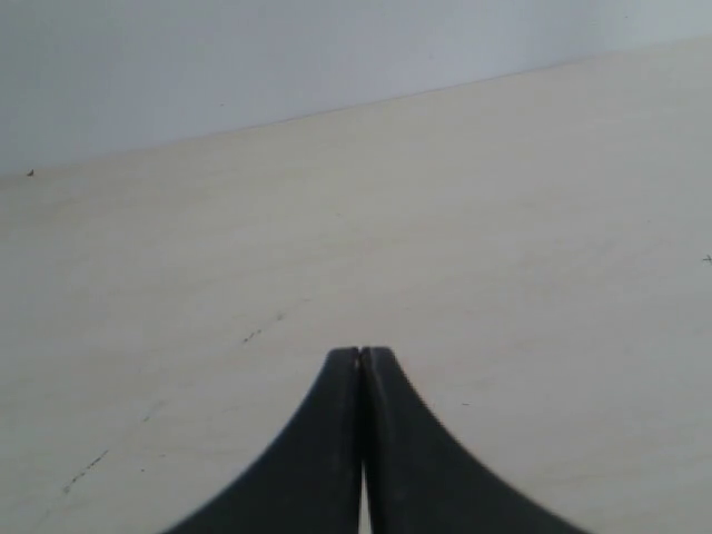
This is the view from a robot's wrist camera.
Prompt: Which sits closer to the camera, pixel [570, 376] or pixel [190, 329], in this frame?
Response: Pixel [570, 376] sits closer.

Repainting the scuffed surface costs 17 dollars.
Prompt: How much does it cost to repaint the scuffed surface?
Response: 17 dollars

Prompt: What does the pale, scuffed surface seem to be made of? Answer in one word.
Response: Wood

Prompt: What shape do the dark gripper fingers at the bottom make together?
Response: A triangle pointing upward

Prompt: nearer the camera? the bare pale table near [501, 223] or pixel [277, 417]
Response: That's pixel [277, 417].

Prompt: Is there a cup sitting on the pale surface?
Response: No, there is no cup on it.

